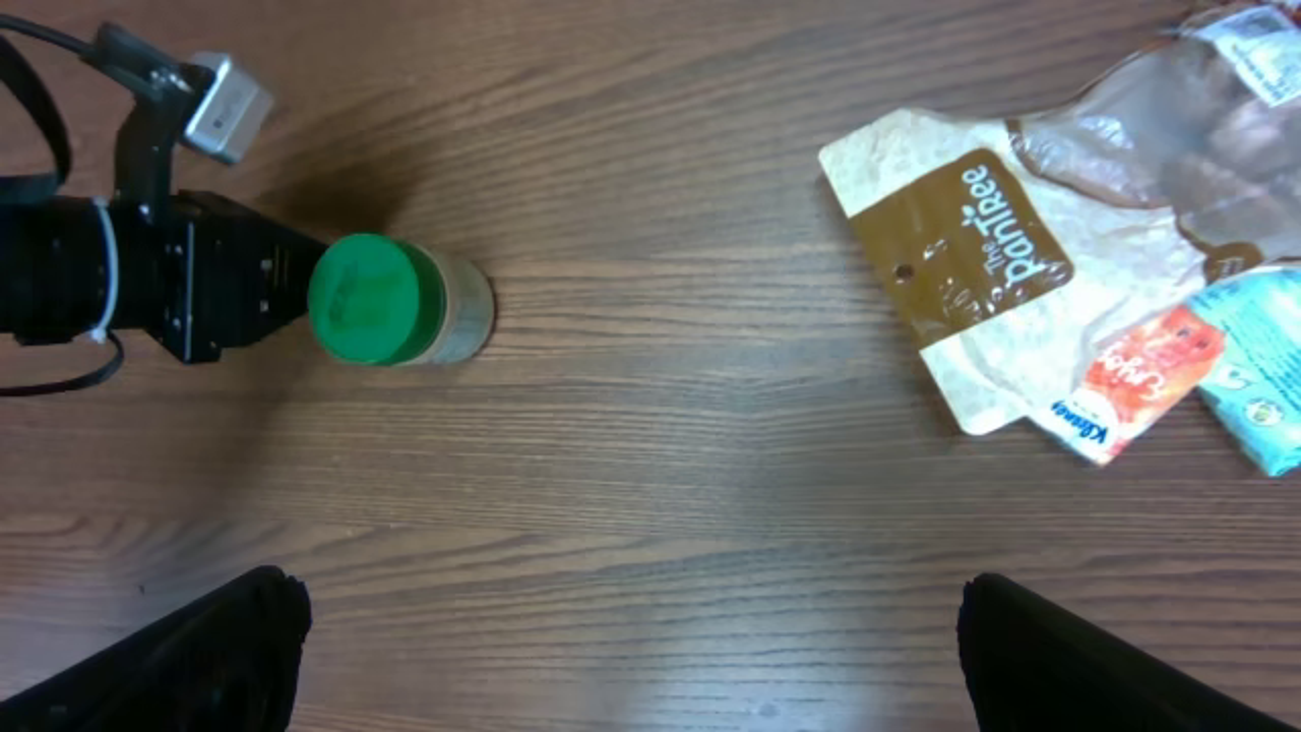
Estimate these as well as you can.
1. Along the camera's left-right direction, which way would the jar have to move to get farther from the packet at (1045, 222): left or right?
A) right
B) left
B
2. An arm moving in from the image's right side grabs the first object it reaches horizontally. Which is it, the packet at (1045, 222) or the jar?
A) the packet
B) the jar
A
